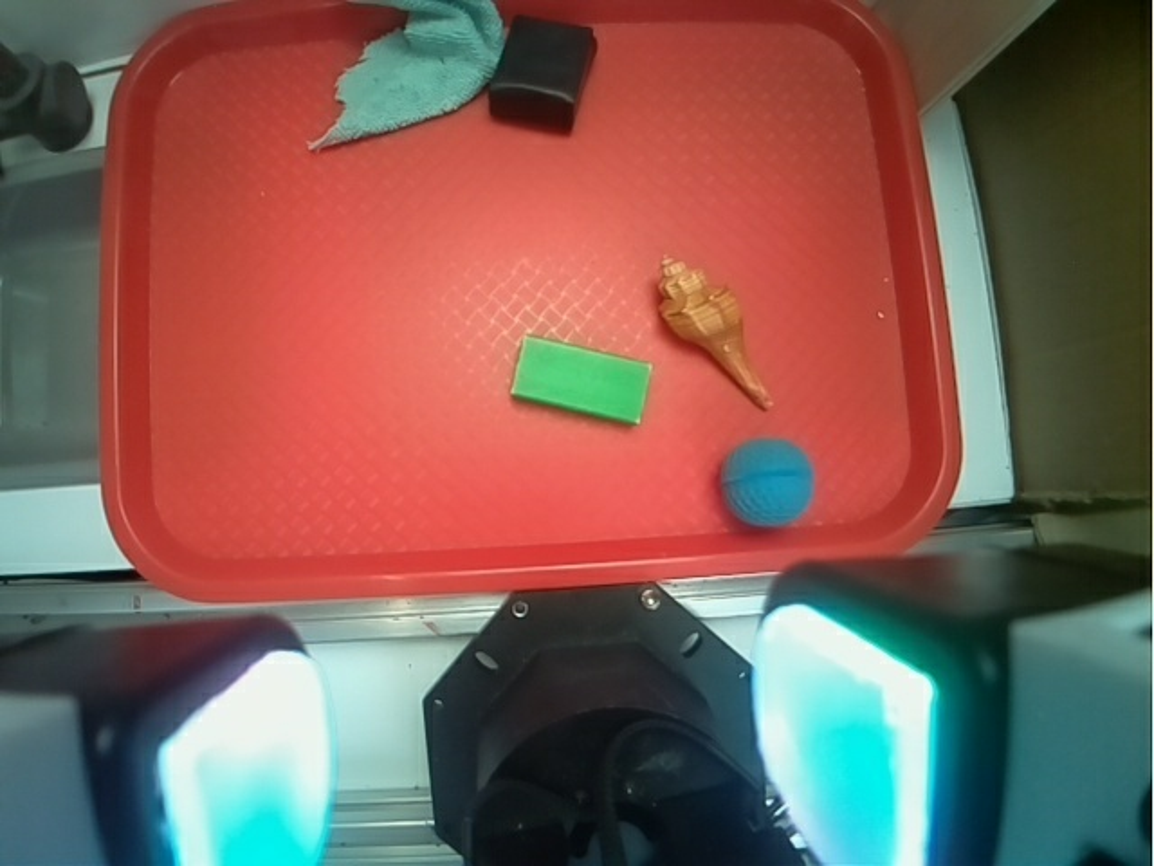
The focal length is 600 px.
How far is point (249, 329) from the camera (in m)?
0.283
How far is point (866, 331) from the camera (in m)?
0.291
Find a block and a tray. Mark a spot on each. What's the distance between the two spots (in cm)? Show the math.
Block: at (543, 73), depth ≈ 27.2 cm
Tray: at (327, 451), depth ≈ 28.0 cm
Difference across the image ≈ 20.5 cm
Depth difference = 28.0 - 27.2 = 0.8 cm
Distance = sqrt(difference across the image^2 + depth difference^2) = sqrt(20.5^2 + 0.8^2) = 20.5 cm
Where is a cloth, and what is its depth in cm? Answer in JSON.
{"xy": [417, 73], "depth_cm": 28.9}
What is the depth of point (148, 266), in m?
0.284
